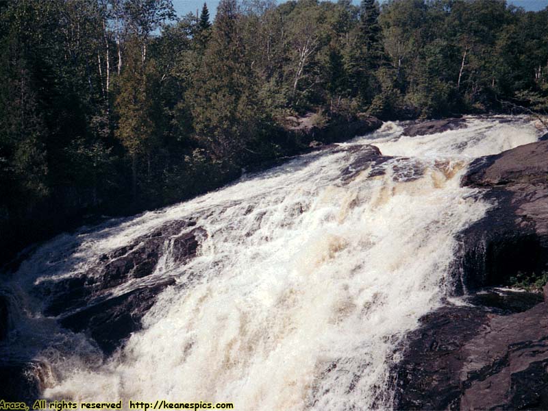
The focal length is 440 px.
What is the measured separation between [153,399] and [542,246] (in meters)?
12.8

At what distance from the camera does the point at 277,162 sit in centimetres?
2823

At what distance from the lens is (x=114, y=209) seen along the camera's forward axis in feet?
77.5

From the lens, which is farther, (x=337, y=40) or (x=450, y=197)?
(x=337, y=40)

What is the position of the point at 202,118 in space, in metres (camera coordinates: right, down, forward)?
(-4.25, -5.14, 25.82)

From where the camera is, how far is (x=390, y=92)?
3883 centimetres

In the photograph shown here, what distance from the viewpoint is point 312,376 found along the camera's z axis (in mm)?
11451

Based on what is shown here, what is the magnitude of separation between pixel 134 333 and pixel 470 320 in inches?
415

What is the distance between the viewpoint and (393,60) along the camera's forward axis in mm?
46364

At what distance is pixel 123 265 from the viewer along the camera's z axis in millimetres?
17617

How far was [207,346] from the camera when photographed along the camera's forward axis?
1354 centimetres

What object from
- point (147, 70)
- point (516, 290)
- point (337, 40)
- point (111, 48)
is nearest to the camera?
point (516, 290)

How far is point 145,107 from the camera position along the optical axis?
77.1ft

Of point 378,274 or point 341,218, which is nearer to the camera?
point 378,274

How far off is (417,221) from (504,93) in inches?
1311

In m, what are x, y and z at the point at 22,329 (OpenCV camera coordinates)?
(-8.93, 4.40, 15.34)

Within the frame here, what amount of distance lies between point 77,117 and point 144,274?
36.9ft

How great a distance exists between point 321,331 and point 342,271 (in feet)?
8.69

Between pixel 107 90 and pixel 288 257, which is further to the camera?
pixel 107 90

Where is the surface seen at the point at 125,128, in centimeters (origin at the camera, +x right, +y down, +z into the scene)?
(-803, -417, 2348)

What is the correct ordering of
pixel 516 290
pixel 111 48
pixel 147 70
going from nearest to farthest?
pixel 516 290, pixel 147 70, pixel 111 48

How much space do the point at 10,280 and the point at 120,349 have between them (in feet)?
22.3

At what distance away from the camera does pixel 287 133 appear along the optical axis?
31.5m
